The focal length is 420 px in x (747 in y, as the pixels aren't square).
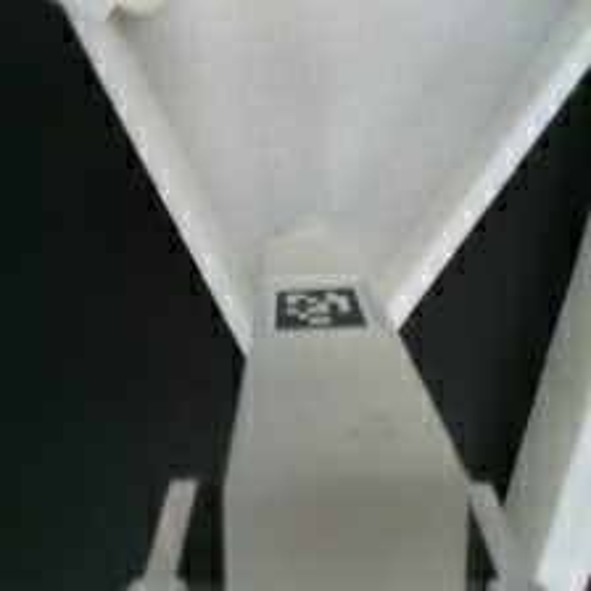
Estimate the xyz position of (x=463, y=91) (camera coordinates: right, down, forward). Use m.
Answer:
(0.067, -0.046, 0.173)

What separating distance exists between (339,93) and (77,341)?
0.430 feet

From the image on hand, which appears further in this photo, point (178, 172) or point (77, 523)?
point (77, 523)

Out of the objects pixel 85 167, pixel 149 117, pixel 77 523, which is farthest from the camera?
pixel 77 523

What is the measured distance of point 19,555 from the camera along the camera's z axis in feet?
0.666

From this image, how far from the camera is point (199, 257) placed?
0.157 meters

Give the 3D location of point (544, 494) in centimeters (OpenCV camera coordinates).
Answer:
(10.5, 4.9, 17.8)

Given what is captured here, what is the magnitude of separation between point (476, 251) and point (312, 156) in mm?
75

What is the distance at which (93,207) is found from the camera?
18.0cm

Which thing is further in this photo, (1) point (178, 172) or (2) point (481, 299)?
(2) point (481, 299)

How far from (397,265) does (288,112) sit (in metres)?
0.058

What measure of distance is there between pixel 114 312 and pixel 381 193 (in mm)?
121

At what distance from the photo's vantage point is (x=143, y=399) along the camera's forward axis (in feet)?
0.629

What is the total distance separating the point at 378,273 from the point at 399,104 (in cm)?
4.1

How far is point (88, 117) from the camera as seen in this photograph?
176mm

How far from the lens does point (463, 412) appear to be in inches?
7.53

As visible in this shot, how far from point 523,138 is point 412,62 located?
0.046 metres

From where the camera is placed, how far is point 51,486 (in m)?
0.198

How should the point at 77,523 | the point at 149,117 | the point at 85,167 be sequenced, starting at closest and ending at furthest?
1. the point at 149,117
2. the point at 85,167
3. the point at 77,523

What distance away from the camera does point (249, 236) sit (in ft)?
0.594

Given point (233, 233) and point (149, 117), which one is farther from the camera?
point (233, 233)

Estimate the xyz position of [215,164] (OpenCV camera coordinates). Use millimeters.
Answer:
(-36, -30, 177)

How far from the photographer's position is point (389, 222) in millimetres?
180
